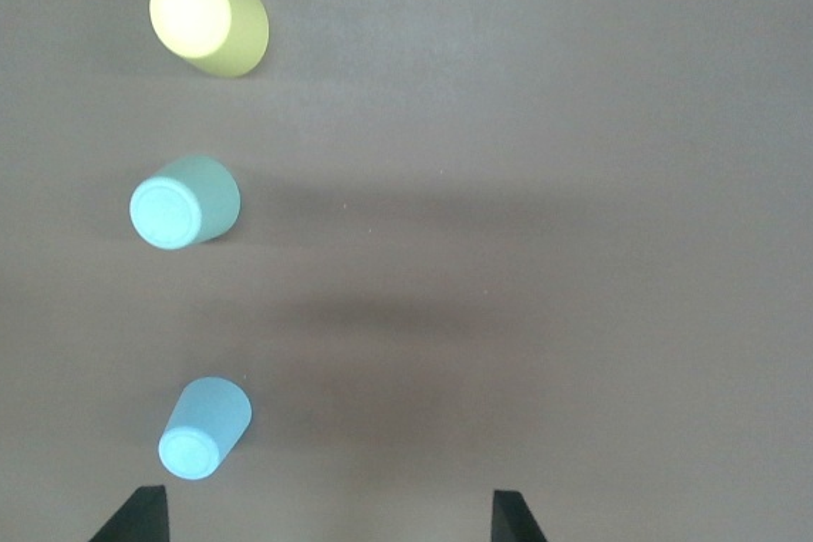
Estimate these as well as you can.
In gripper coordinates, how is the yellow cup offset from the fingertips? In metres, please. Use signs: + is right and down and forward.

[-0.099, -0.229, +0.238]

